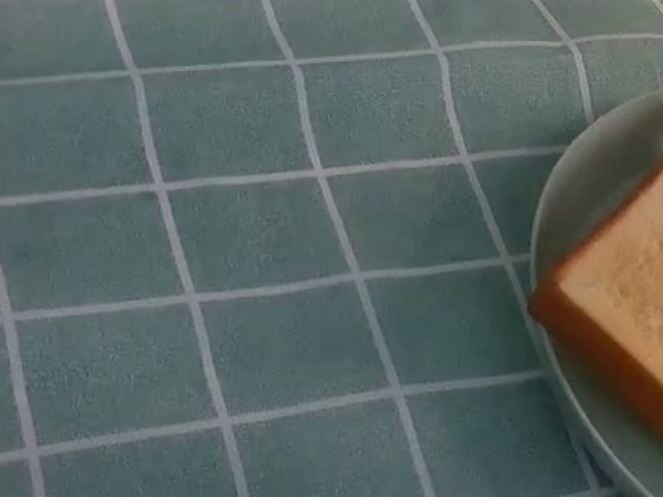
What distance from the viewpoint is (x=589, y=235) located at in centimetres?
37.9

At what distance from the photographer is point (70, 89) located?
413 millimetres

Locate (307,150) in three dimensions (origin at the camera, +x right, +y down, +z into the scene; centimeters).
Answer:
(-0.7, -2.9, 42.2)

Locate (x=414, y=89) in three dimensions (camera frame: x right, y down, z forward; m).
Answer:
(0.026, -0.049, 0.442)

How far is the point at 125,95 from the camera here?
416 millimetres

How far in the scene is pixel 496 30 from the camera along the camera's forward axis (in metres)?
0.46

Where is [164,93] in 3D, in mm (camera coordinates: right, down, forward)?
(-48, -44, 421)

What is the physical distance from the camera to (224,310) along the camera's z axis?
386mm

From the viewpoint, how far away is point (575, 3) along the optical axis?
1.573ft

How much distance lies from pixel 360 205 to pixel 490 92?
0.06 metres

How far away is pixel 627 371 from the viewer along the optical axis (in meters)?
0.36

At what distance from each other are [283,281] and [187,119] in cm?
5.9

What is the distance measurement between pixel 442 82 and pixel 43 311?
0.15 m

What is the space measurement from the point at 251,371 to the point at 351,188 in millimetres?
70

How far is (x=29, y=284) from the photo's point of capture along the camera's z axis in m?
0.38

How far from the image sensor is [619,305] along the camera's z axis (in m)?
0.36

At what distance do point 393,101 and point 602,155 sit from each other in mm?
66

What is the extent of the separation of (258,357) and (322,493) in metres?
0.04
